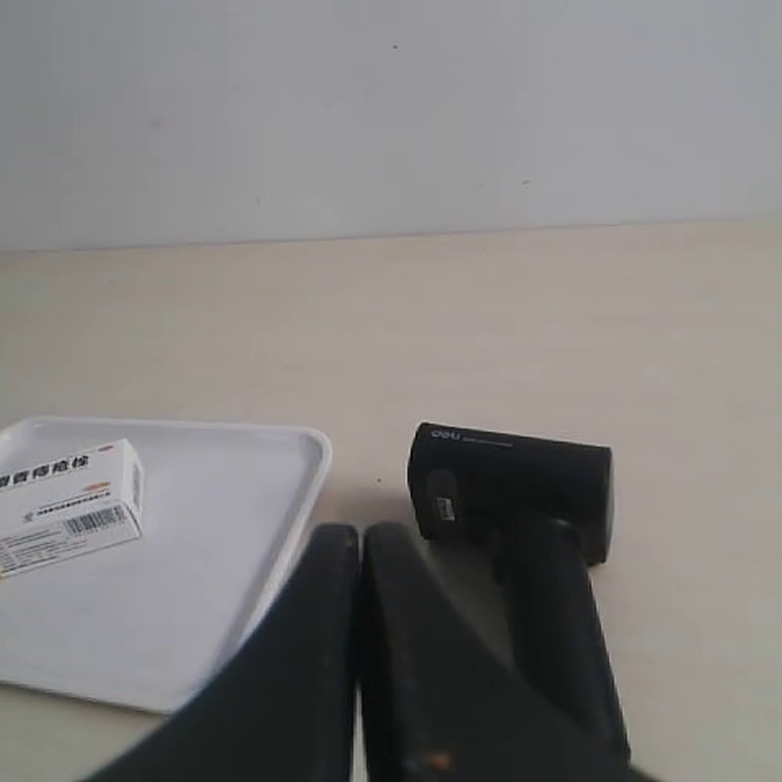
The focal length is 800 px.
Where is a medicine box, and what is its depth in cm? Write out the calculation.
Location: (28, 514)
Edges: (10, 471), (39, 568)
Size in pixels = sqrt((39 - 10)^2 + (568 - 471)^2) = 101 px
True size: about 6.1 cm
Depth = focal length * true size / size in pixels = 800 * 6.1 / 101 = 48.3 cm
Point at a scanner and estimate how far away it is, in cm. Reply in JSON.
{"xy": [522, 522], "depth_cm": 36.2}
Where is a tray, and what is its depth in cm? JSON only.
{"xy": [220, 554], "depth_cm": 43.3}
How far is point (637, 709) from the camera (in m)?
0.325
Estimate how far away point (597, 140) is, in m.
0.593
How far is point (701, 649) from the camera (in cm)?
34.0
